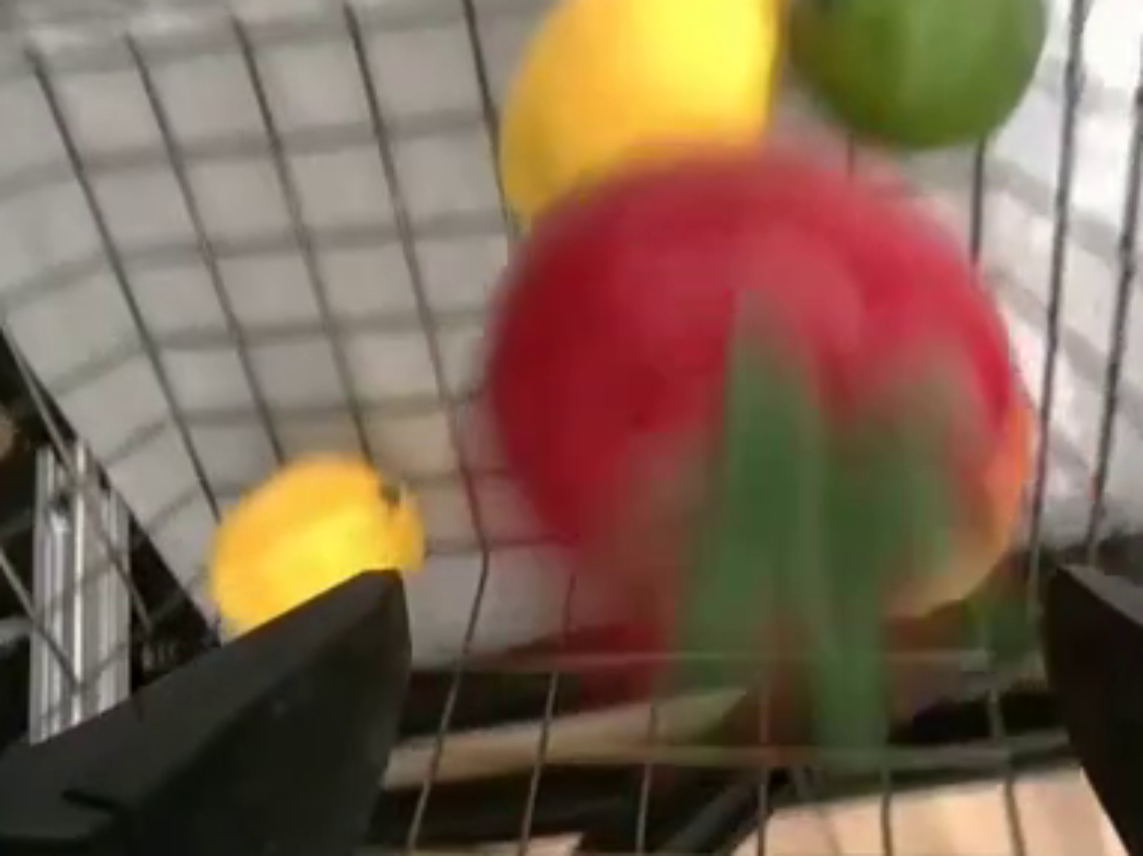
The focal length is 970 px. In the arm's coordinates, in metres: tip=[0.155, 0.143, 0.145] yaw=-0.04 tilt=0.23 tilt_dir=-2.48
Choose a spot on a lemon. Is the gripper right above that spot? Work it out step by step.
Lemon: at (323, 529)
Going straight down, the gripper lands at: (788, 232)
Gap right in the picture ≈ -0.112 m
Gap up in the picture ≈ -0.070 m
Picture right, in the arm's axes = (cos(yaw), sin(yaw)) = (cos(-0.04), sin(-0.04)) = (0.999, -0.040)
Picture up, in the arm's axes = (-sin(yaw), cos(yaw)) = (0.040, 0.999)
Move = gap right · picture right + gap up · picture up = -0.112 · (0.999, -0.040) + (-0.070) · (0.040, 0.999) = (-0.115, -0.065) m
Target = tip + move = (0.155, 0.143) + (-0.115, -0.065) = (0.040, 0.078) m
Length of the move = √((-0.115)² + (-0.065)²) = 0.132 m
Lined up (within 0.02 m)? 0.132 ≥ 0.02, so no
